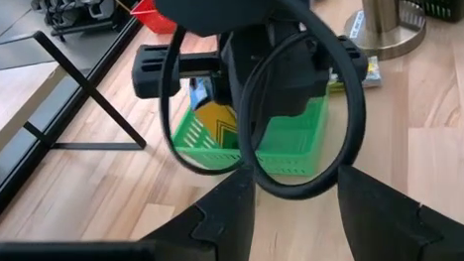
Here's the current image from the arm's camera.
Where do I need to move, side to side and up and down, to be pointing at the black basket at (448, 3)? Answer in a sentence.

The lateral and vertical move bringing the gripper in line with the black basket is 19.1 cm right and 6.3 cm up.

Forward gap along the approach axis between gripper tips and the black basket? Answer in a sentence.

The along-axis distance from the fingertips to the black basket works out to 28.9 cm.

